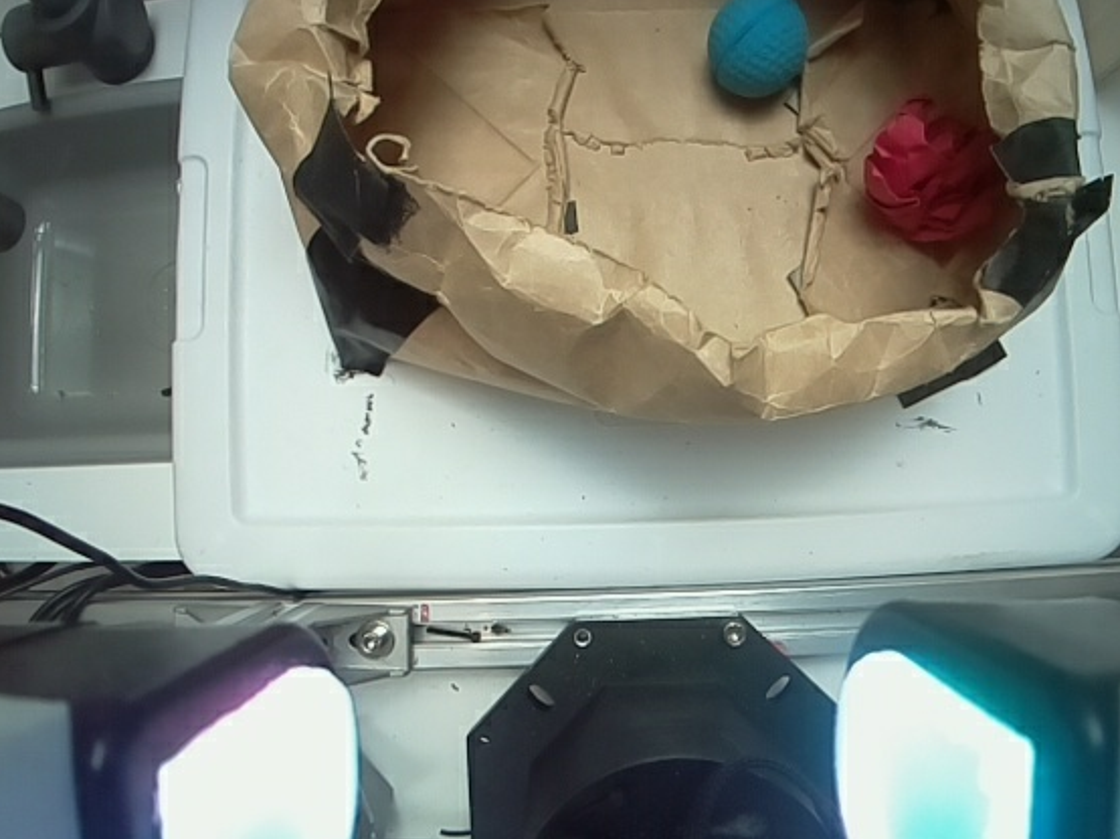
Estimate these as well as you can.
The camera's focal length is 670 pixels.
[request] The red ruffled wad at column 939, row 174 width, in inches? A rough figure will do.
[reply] 2 inches, roughly.
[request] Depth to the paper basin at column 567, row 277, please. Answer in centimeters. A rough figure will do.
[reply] Maybe 18 centimeters.
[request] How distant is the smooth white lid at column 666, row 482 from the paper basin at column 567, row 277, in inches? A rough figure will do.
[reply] Somewhere around 5 inches.
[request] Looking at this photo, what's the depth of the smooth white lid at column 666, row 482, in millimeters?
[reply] Looks like 277 millimeters.
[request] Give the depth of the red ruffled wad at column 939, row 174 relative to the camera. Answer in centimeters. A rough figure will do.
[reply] The camera is 25 centimeters from the red ruffled wad at column 939, row 174.
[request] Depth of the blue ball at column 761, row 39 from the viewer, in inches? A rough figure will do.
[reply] It's about 10 inches away.
